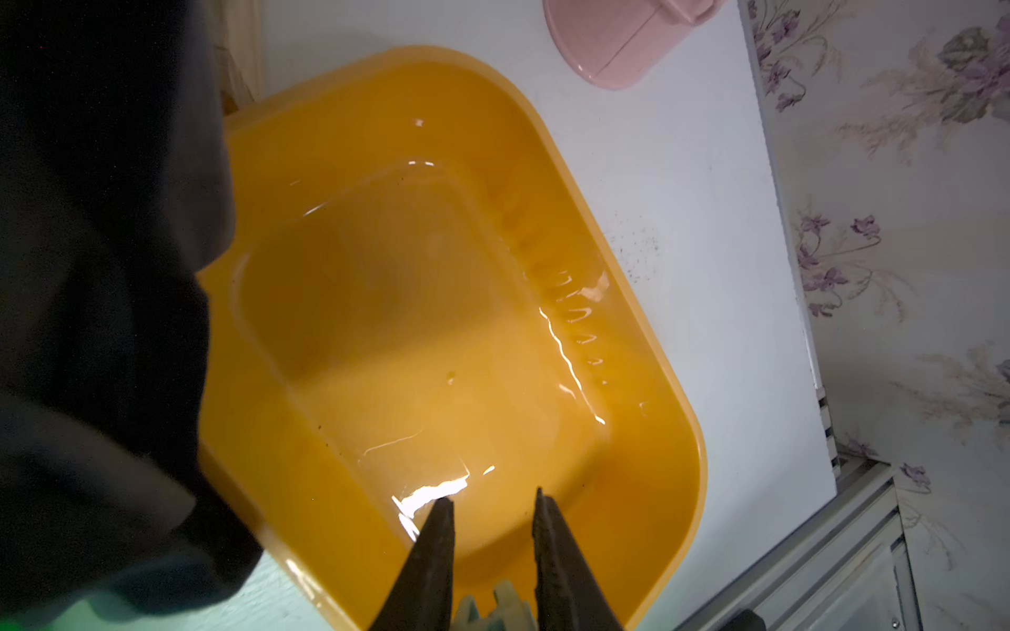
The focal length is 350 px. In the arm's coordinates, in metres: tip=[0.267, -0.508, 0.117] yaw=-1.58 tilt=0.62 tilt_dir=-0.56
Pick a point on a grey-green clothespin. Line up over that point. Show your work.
Grey-green clothespin: pixel (508, 607)
Spot straight below the gripper: (432, 422)
Gap right in the image: about -0.005 m (as if seen from straight overhead; perspective puts the point's pixel right of the landing spot)
Gap up in the image: about -0.011 m
Image right, in the arm's axes = (cos(yaw), sin(yaw)) = (cos(-1.58), sin(-1.58)) = (-0.009, -1.000)
Image up, in the arm's axes = (-sin(yaw), cos(yaw)) = (1.000, -0.009)
Move = gap right * image right + gap up * image up = -0.005 * (-0.009, -1.000) + (-0.011) * (1.000, -0.009) = (-0.011, 0.005) m
Goal = tip + move = (0.267, -0.508) + (-0.011, 0.005) = (0.256, -0.503) m
Length of the move = sqrt((-0.011)^2 + 0.005^2) = 0.012 m
Lined up to begin with (within 0.02 m)? 0.012 < 0.02, so yes
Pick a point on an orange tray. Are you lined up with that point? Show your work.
Orange tray: pixel (644, 348)
Spot straight below the gripper: (432, 422)
Gap right in the image: about 0.092 m
Gap up in the image: about 0.037 m
Image right, in the arm's axes = (cos(yaw), sin(yaw)) = (cos(-1.58), sin(-1.58)) = (-0.009, -1.000)
Image up, in the arm's axes = (-sin(yaw), cos(yaw)) = (1.000, -0.009)
Move = gap right * image right + gap up * image up = 0.092 * (-0.009, -1.000) + 0.037 * (1.000, -0.009) = (0.036, -0.092) m
Goal = tip + move = (0.267, -0.508) + (0.036, -0.092) = (0.303, -0.600) m
Length of the move = sqrt(0.036^2 + (-0.092)^2) = 0.099 m
Lined up (within 0.02 m)? 0.099 >= 0.02, so no
